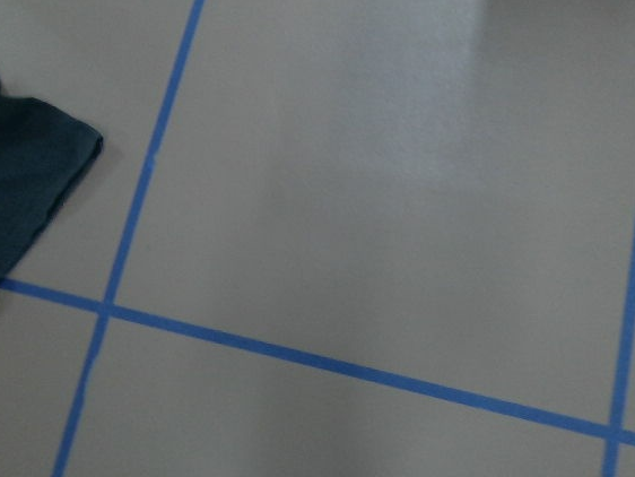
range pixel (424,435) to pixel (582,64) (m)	0.319
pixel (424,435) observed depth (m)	0.382
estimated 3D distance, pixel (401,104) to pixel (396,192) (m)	0.075
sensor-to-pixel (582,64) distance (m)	0.426
